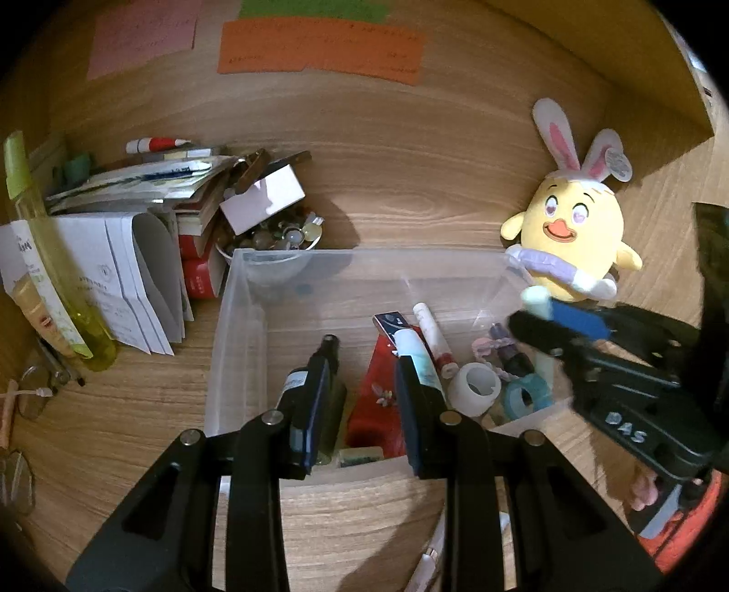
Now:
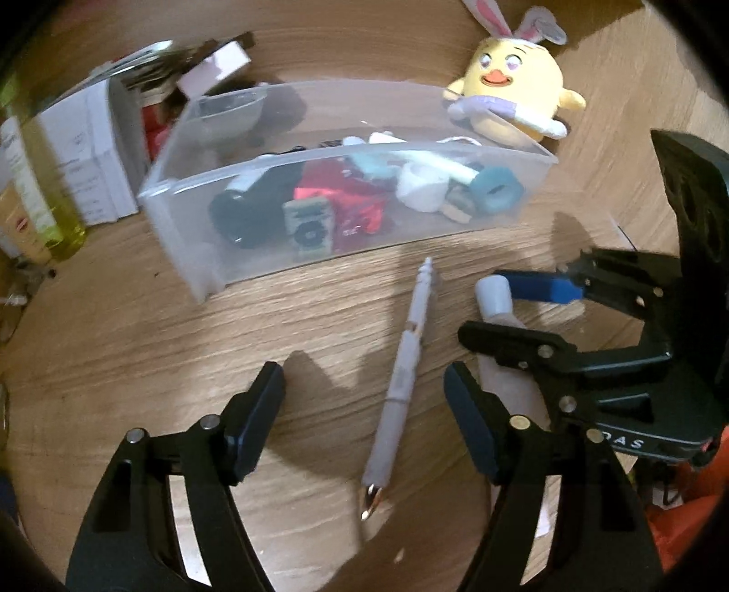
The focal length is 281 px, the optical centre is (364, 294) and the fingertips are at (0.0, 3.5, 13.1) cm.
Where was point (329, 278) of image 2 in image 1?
[369, 499]
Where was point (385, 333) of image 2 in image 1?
[413, 551]
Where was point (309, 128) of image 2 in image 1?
[360, 275]
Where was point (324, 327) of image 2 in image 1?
[362, 543]
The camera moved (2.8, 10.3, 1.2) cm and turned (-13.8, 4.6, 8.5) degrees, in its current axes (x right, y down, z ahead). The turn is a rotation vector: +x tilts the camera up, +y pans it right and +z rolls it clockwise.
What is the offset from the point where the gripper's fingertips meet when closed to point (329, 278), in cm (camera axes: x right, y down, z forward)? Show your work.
In image 1: (369, 499)
Lens distortion: too large to triangulate
Estimated depth ≈ 16.3 cm
Right of the camera = (x − centre x) × depth ÷ focal length = (329 − 364) × 16.3 ÷ 281 = -2.0 cm
Down from the camera = (y − centre y) × depth ÷ focal length = (278 − 294) × 16.3 ÷ 281 = -0.9 cm
Offset = (right, down, depth) − fingertips = (-2.0, -0.9, 16.3) − (0.0, 3.5, 13.1) = (-2.0, -4.4, 3.2) cm
Between the fingers? no
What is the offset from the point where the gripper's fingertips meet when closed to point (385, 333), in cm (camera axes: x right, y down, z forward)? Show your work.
In image 1: (413, 551)
Lens distortion: too large to triangulate
Estimated depth ≈ 14.5 cm
Right of the camera = (x − centre x) × depth ÷ focal length = (385 − 364) × 14.5 ÷ 281 = 1.1 cm
Down from the camera = (y − centre y) × depth ÷ focal length = (333 − 294) × 14.5 ÷ 281 = 2.0 cm
Offset = (right, down, depth) − fingertips = (1.1, 2.0, 14.5) − (0.0, 3.5, 13.1) = (1.1, -1.5, 1.4) cm
Between the fingers? no
